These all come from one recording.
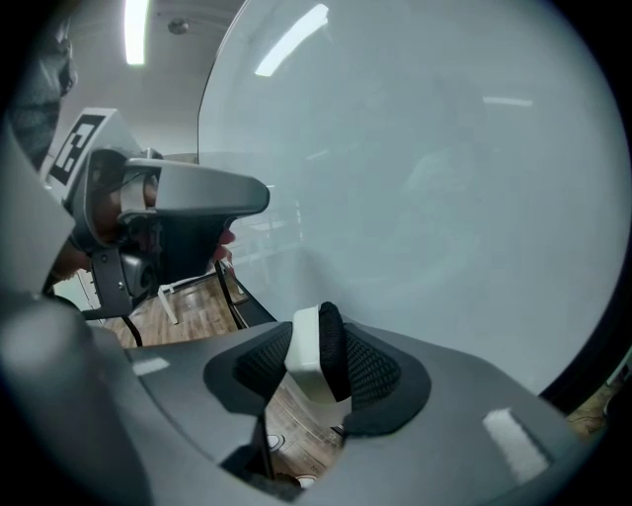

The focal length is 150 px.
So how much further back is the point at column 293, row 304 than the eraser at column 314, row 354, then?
Approx. 126 mm
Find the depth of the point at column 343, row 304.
Approx. 138 mm
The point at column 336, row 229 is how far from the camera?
Approx. 118 mm
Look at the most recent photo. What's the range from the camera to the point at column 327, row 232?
Approx. 125 mm
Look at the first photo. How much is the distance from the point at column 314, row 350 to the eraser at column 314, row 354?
Approx. 3 mm
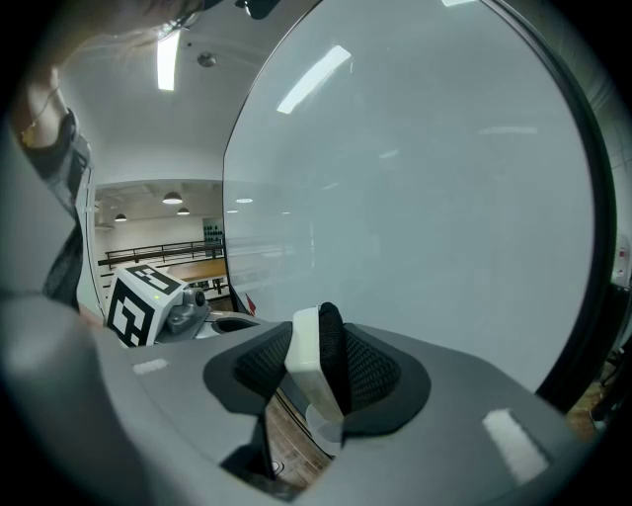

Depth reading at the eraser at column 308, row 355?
Approx. 90 mm
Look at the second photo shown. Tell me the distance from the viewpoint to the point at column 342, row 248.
Approx. 150 mm
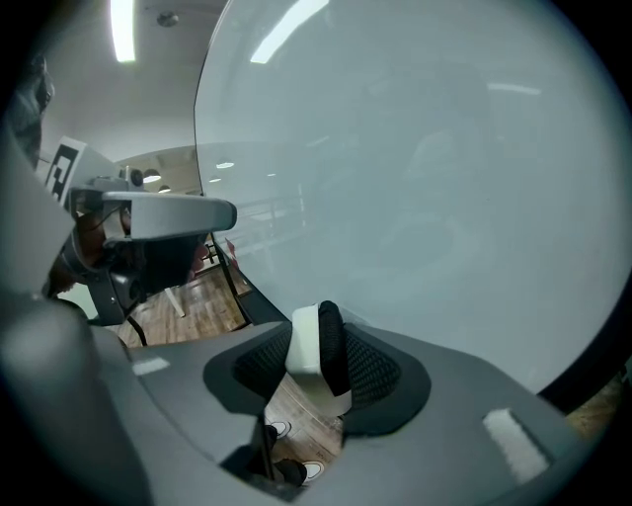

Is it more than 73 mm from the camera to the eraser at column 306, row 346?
Yes
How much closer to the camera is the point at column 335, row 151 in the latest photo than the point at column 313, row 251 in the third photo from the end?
58 mm
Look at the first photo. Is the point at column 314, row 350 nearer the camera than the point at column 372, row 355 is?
No
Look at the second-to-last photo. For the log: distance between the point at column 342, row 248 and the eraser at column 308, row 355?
Approx. 100 mm
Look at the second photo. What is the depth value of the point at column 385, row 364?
Approx. 61 mm
